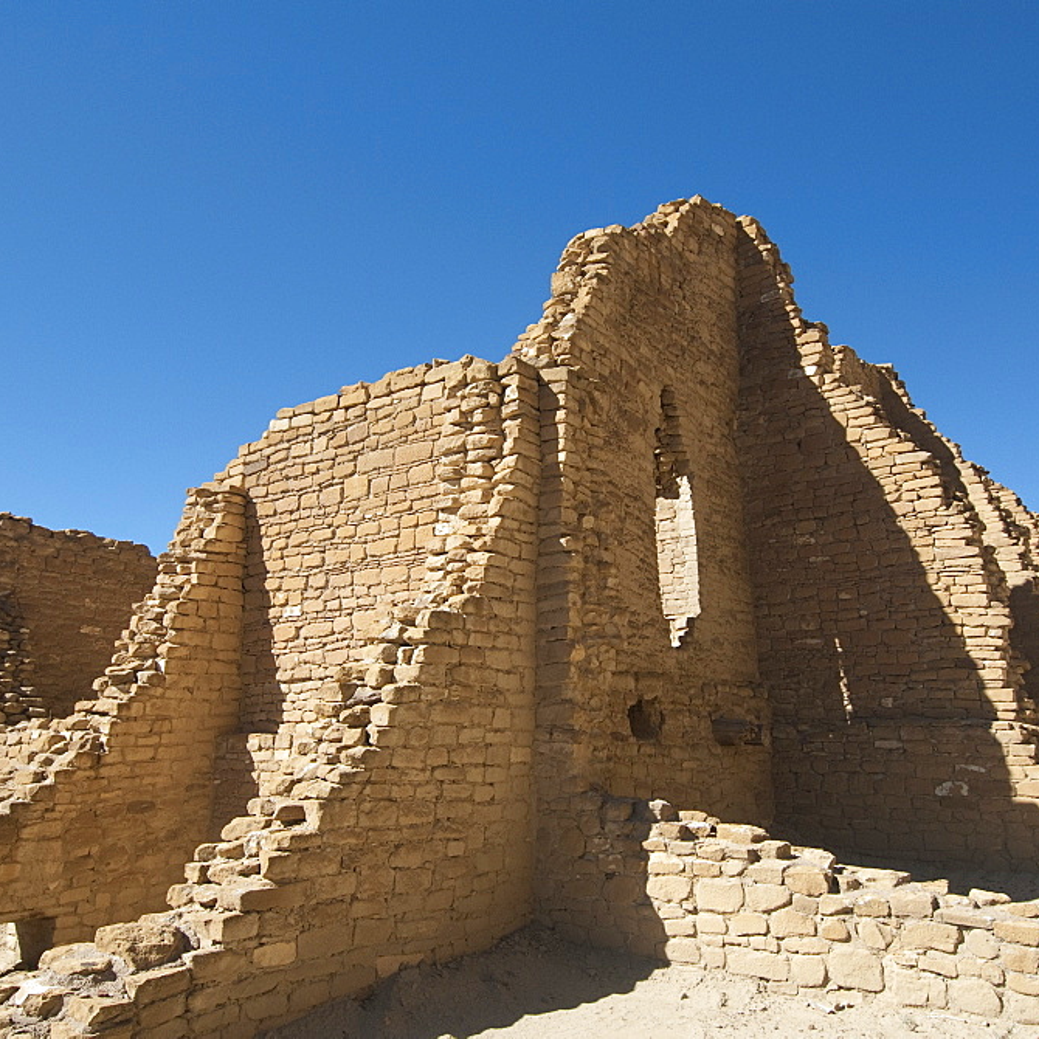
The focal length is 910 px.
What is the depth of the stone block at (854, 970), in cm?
586.3
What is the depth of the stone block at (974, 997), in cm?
544.9
